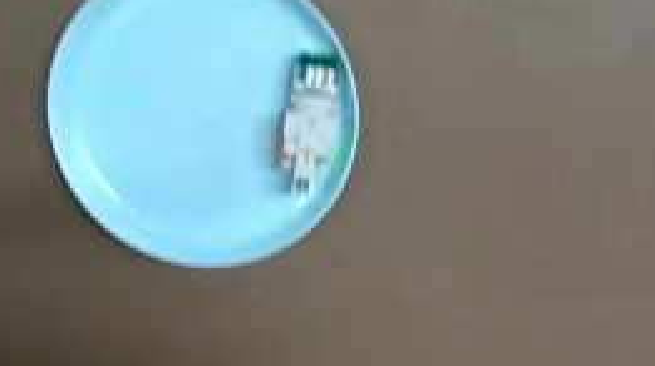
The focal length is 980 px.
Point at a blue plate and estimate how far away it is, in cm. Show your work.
Location: (174, 61)
Edges: (48, 111), (357, 111)
Size in the image = 357 − 48 = 309 px
Real size ≈ 18.4 cm
Distance from the camera = focal length × real size ÷ size in the image = 980 × 18.4 ÷ 309 = 58.4 cm
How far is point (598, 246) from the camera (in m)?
0.63
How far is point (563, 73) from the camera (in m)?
0.60
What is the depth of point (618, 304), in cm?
64.3
